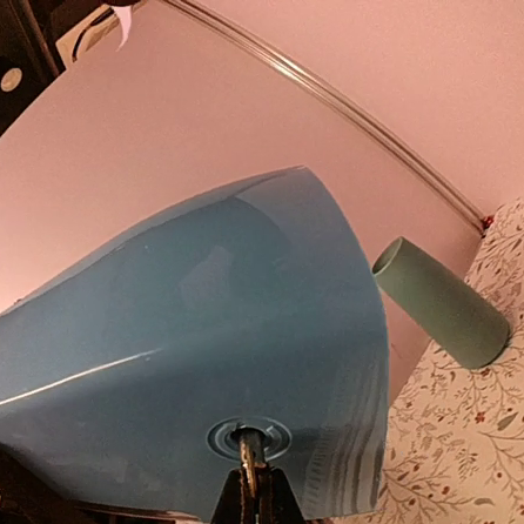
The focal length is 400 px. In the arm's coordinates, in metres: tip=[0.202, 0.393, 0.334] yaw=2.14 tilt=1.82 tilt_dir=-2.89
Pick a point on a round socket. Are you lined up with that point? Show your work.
Round socket: pixel (248, 438)
Where the gripper would land if lowered straight down: (257, 484)
Offset right in the image ≈ 0.010 m (measured in the arm's xy plane; from this camera angle, the point appears left of the landing spot)
Offset up in the image ≈ -0.003 m
Image right, in the arm's axes = (cos(yaw), sin(yaw)) = (cos(2.14), sin(2.14)) = (-0.539, 0.842)
Image up, in the arm's axes = (-sin(yaw), cos(yaw)) = (-0.842, -0.539)
Move = offset right * image right + offset up * image up = 0.010 * (-0.539, 0.842) + (-0.003) * (-0.842, -0.539) = (-0.003, 0.010) m
Goal = tip + move = (0.202, 0.393) + (-0.003, 0.010) = (0.199, 0.403) m
Length of the move = sqrt((-0.003)^2 + 0.010^2) = 0.010 m
Lined up (within 0.02 m)? 0.010 < 0.02, so yes
